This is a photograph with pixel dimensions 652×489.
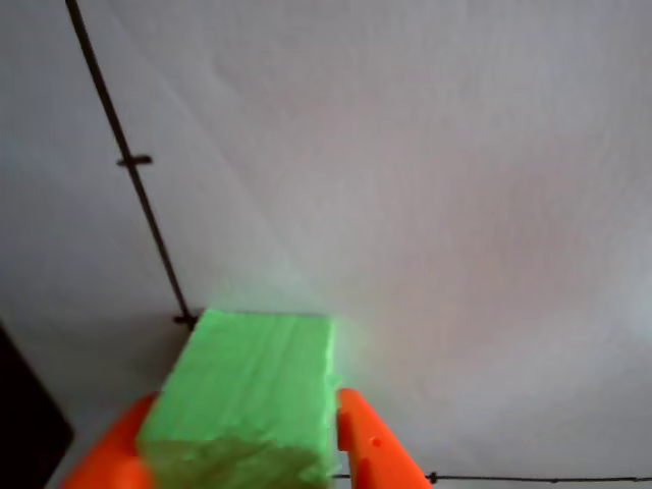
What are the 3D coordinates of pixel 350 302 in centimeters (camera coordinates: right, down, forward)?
(0.8, 1.6, 10.9)

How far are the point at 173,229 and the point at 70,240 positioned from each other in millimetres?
31

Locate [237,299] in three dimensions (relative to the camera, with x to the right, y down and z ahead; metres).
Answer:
(-0.027, 0.016, 0.111)

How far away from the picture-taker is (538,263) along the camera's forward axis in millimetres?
98

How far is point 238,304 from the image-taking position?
0.369ft

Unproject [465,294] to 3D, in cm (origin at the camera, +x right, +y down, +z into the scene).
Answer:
(4.2, 1.3, 10.5)

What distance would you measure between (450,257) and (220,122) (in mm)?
70

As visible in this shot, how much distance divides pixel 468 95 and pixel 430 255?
0.04 meters

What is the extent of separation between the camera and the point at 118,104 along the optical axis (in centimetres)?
8.5

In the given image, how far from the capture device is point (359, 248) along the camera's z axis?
99 millimetres

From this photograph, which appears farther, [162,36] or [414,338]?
[414,338]

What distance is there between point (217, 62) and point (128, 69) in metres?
0.02

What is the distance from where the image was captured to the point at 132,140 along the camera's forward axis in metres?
0.09

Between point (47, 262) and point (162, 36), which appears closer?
point (162, 36)

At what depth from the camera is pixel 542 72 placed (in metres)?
0.07

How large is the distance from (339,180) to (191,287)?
5.8cm

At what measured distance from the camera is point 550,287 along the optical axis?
101mm

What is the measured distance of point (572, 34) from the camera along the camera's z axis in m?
0.07

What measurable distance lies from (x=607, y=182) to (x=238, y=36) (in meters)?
0.09

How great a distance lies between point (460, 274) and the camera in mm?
101

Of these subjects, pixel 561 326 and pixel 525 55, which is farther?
pixel 561 326
